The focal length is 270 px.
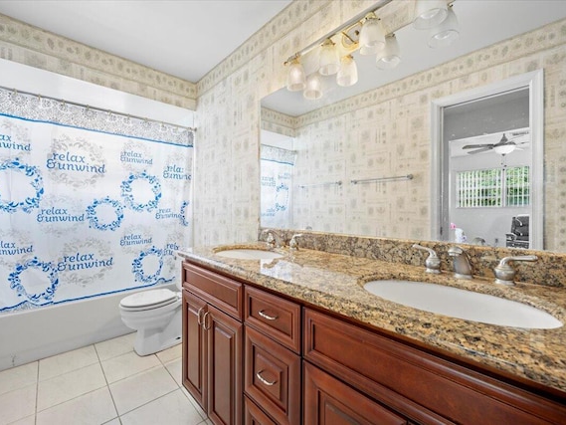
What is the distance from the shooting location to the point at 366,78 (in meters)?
1.37

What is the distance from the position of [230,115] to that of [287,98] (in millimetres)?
710

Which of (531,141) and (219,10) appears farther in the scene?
(219,10)

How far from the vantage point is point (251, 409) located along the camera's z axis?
1.05 meters

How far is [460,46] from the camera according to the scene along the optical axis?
41.3 inches

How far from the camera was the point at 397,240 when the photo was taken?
3.96 feet

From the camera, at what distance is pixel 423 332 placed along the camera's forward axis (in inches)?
21.2

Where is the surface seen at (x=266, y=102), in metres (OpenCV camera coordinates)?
(-0.13, -0.81, 1.95)

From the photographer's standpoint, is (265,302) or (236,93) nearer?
(265,302)

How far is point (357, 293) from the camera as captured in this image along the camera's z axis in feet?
2.47

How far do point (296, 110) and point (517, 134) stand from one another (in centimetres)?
119

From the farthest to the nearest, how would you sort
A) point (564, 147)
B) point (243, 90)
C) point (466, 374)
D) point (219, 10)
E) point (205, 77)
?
point (205, 77) → point (243, 90) → point (219, 10) → point (564, 147) → point (466, 374)

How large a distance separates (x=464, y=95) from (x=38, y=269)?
2894mm

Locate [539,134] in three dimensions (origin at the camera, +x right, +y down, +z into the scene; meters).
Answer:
(0.85, -0.26, 0.89)

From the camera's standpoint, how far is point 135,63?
2.40m

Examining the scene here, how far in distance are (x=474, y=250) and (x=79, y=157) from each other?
276cm

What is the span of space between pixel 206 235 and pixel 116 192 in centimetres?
88

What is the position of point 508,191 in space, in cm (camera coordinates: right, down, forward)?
(80, -7, 94)

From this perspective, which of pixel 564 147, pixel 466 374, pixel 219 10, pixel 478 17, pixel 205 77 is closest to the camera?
pixel 466 374

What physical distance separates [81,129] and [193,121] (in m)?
1.02

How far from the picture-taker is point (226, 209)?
2380 millimetres

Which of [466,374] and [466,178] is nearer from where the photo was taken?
[466,374]

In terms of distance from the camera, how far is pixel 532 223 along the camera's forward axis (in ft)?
2.99
